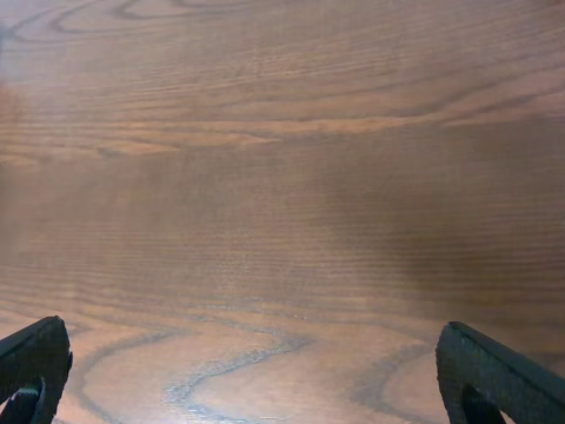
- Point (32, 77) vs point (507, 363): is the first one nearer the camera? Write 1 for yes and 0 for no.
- 0
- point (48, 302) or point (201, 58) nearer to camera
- Point (48, 302).
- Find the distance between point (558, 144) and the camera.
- 0.310m.
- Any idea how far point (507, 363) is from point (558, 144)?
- 0.300m.
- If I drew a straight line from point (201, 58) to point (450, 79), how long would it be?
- 0.262m.
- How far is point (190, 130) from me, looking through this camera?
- 0.391m.
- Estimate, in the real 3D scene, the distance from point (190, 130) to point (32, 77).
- 0.281m.
